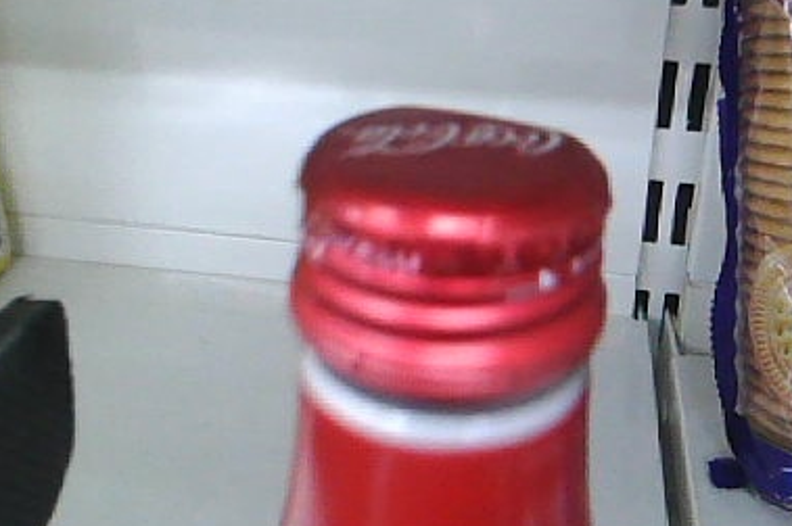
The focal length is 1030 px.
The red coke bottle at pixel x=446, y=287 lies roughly 41 mm from the fingertips.
